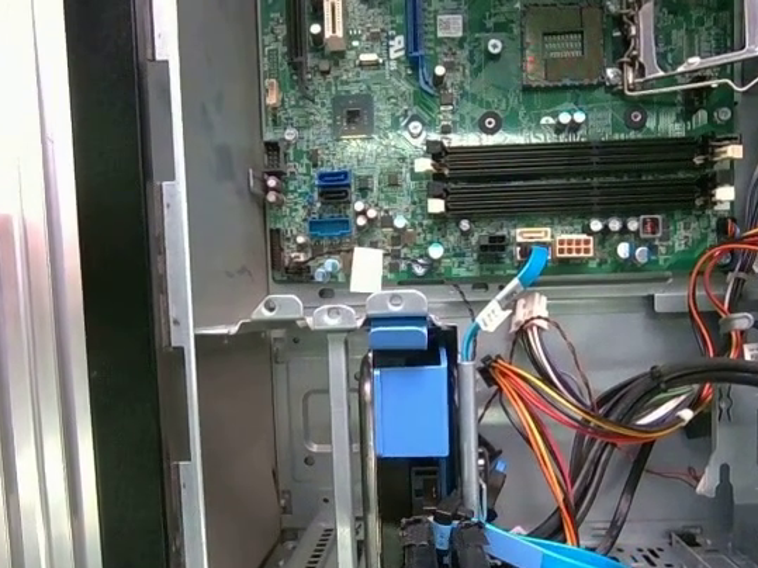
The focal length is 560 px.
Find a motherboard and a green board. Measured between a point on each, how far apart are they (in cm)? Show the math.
Motherboard: at (447, 137), depth ≈ 29.4 cm
Green board: at (484, 80), depth ≈ 29.2 cm
Offset in the image plane ≈ 3.5 cm
Depth offset = 29.4 - 29.2 = 0.2 cm
Straight-line distance = sqrt(offset in the image plane^2 + depth offset^2) = sqrt(3.5^2 + 0.2^2) = 3.5 cm
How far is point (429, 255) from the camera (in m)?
0.30
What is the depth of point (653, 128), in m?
0.29
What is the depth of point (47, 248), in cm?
32.6
